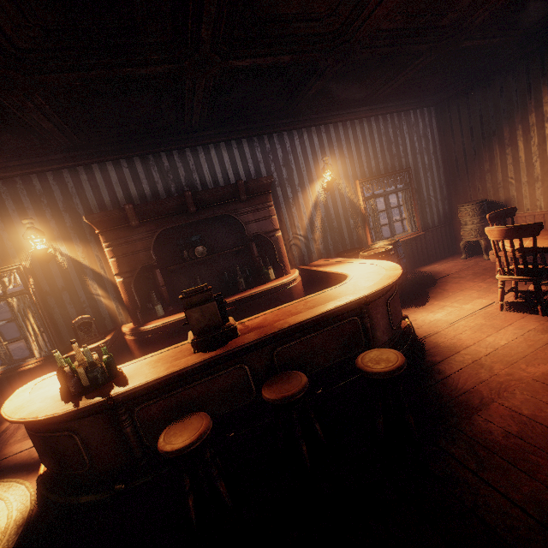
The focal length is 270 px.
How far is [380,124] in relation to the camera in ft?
20.8

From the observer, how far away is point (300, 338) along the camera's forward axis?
9.57 ft

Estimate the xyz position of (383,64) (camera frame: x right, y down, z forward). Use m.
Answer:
(1.73, -3.31, 4.33)

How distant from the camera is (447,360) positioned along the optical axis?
10.3 feet

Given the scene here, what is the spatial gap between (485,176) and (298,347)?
638 cm

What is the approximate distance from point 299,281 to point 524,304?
340 cm

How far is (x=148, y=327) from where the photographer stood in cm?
435

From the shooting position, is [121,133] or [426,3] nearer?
[426,3]

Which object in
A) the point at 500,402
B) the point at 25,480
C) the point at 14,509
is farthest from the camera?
the point at 25,480

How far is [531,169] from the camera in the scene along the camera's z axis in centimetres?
544

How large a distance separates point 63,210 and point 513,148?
337 inches

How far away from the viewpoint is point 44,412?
91.6 inches

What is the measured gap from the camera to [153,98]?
140 inches

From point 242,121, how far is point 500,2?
385 centimetres

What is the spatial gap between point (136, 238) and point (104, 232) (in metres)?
0.46

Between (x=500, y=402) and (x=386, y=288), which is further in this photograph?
(x=386, y=288)

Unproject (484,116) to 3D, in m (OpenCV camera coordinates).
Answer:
(4.53, -3.38, 5.90)

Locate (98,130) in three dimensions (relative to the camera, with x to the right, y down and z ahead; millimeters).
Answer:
(-2546, -2075, 3965)

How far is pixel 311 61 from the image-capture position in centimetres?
368

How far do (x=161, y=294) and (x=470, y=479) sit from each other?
4518 millimetres

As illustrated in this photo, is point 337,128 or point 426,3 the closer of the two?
point 426,3

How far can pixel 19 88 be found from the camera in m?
2.74

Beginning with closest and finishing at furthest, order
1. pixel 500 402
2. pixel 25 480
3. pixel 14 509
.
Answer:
pixel 500 402 < pixel 14 509 < pixel 25 480
